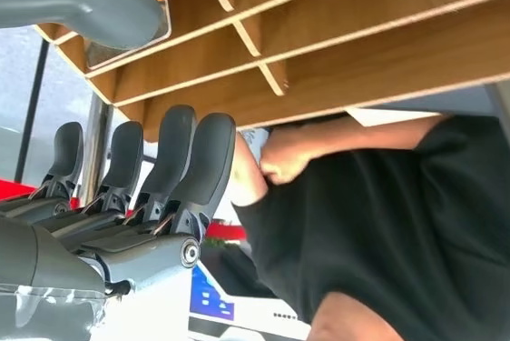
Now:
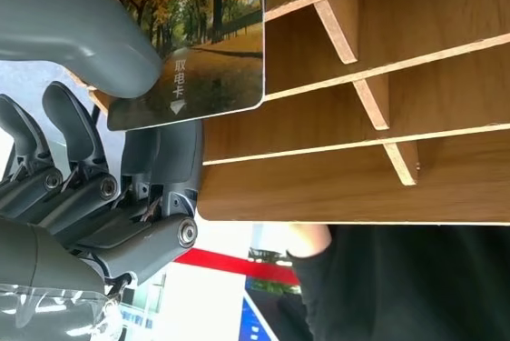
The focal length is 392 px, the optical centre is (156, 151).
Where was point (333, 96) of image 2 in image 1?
[228, 38]
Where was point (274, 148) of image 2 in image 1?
[192, 79]
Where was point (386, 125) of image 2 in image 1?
[258, 52]
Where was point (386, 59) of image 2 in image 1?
[250, 5]
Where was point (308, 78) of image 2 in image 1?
[206, 23]
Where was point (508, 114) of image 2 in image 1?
[321, 37]
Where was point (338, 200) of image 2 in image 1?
[239, 114]
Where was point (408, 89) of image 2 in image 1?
[272, 28]
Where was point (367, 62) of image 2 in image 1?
[239, 8]
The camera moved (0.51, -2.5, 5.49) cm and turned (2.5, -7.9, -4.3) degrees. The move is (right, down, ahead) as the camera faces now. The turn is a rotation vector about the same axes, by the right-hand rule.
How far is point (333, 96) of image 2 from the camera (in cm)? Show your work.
Match in image 1: (228, 38)
Lens distortion: small
Corrected for the turn = (228, 38) rotated by (-2.5, 7.9, 4.3) degrees = (292, 60)
Disparity in x = 292 - 333 = -41 px
Pixels from centre = 292 - 156 = 136 px
Depth = (focal length · move right - pixels from centre · move ahead) / disparity = (392 · 0.51 - 136 · 5.49) / (-41) = (199.92 - 746.64) / (-41) = -546.72 / (-41) = 13.3 cm
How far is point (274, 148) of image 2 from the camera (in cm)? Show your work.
Match in image 1: (192, 79)
Lens distortion: small
Corrected for the turn = (192, 79) rotated by (-2.5, 7.9, 4.3) degrees = (252, 100)
Disparity in y = 100 - 148 = -48 px
Pixels from centre = 100 - 151 = -51 px
Depth = (focal length · move down - pixels from centre · move ahead) / disparity = (392 · (-2.5) - (-51) · 5.49) / (-48) = (-980 - (-279.99)) / (-48) = -700.01 / (-48) = 14.6 cm
